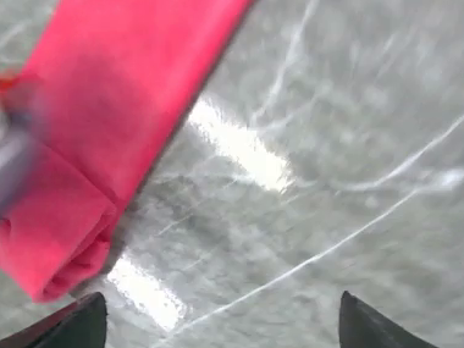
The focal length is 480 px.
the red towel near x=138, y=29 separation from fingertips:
30.1 centimeters
